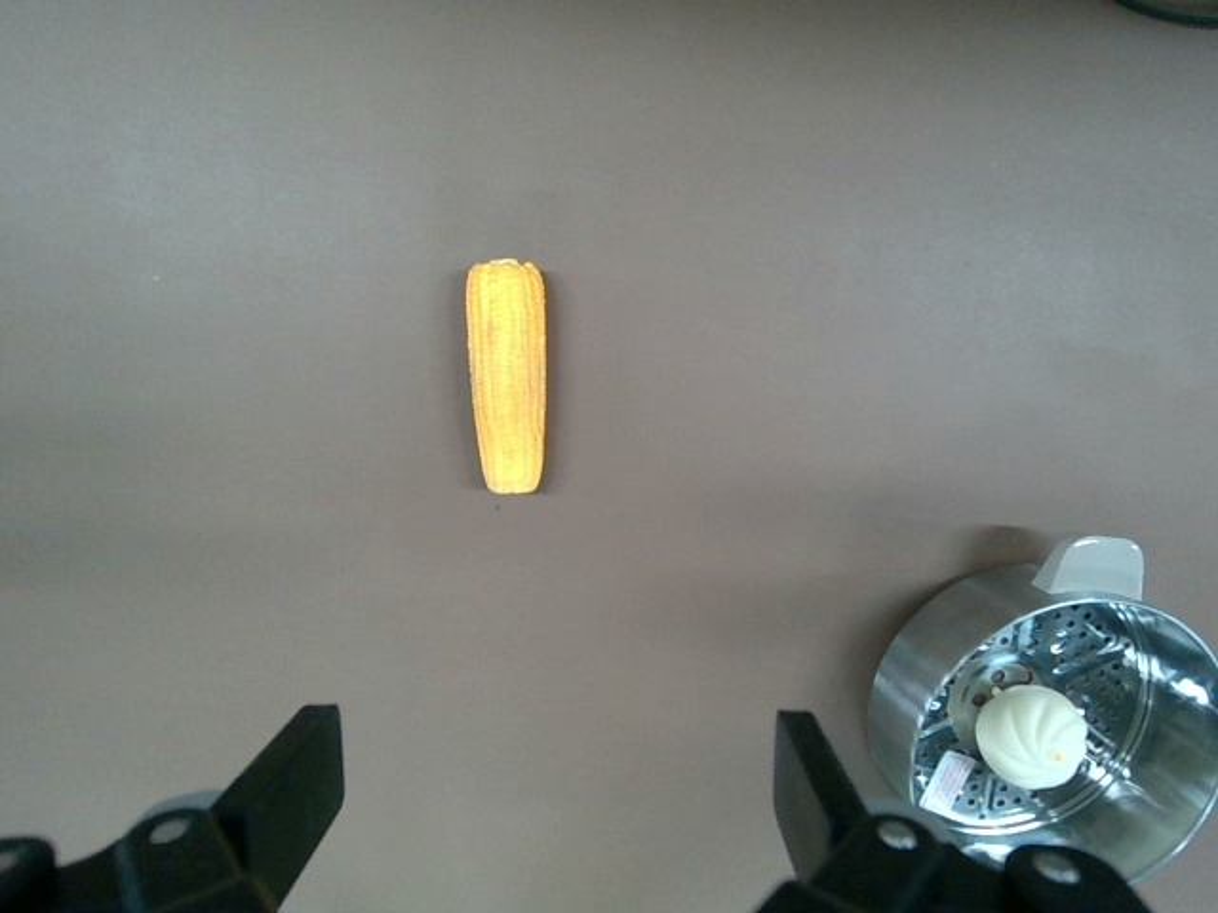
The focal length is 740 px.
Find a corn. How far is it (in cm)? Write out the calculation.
Pixel: (505, 293)
Opposite edges: (506, 259), (506, 493)
Size in pixels = 493 − 259 = 234 px
Physical size ≈ 15.2 cm
Distance = focal length × physical size / size in pixels = 740 × 15.2 / 234 = 48.1 cm
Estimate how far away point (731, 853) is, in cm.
60.4
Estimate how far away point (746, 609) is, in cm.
56.2
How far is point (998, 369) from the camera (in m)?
0.537
